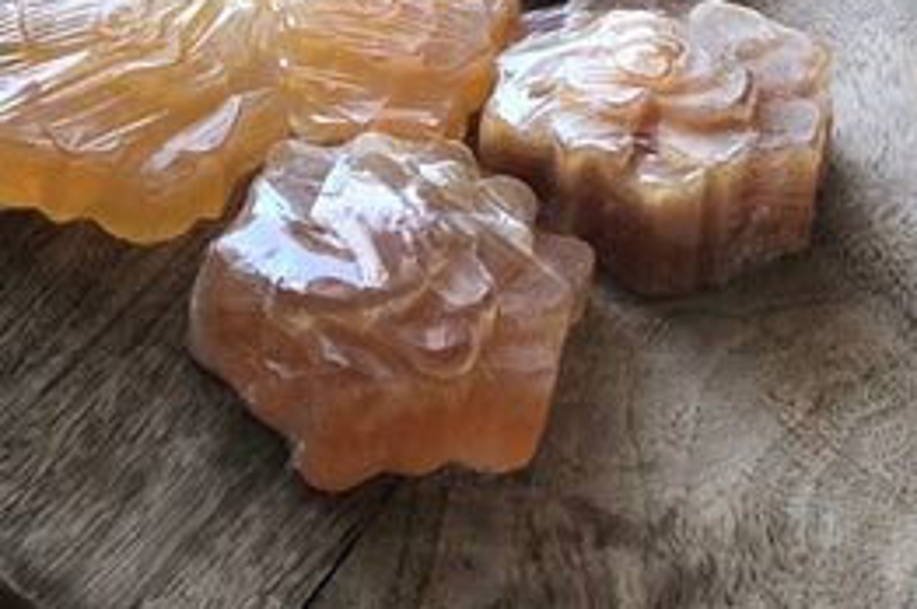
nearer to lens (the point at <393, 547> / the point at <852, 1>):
point at <393, 547>
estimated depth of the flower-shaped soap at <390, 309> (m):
0.767
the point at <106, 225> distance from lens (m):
0.814
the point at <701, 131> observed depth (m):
0.820
